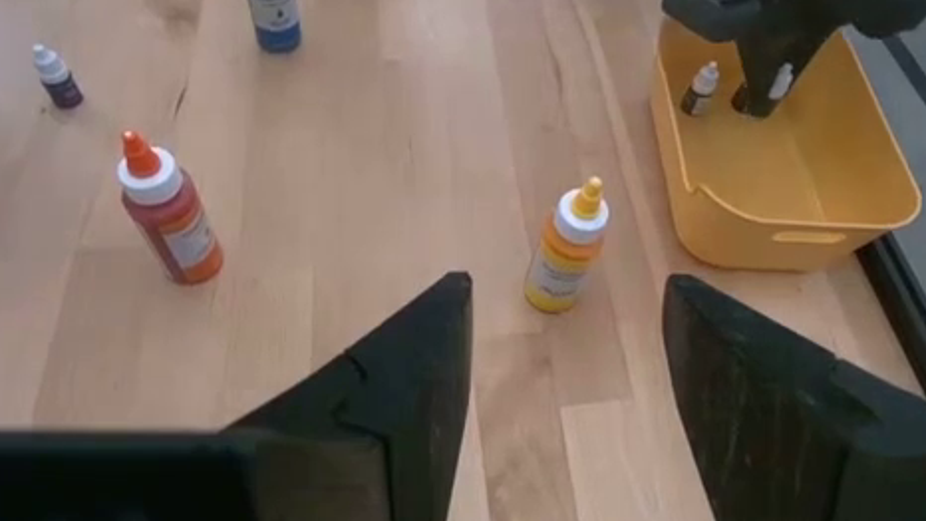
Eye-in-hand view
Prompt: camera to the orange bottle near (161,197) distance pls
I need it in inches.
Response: 12.7 inches

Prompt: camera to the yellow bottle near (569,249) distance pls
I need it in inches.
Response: 13.7 inches

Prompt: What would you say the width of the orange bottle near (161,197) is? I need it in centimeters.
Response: 3.3 centimeters

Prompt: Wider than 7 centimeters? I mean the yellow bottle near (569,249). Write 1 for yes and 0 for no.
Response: 0

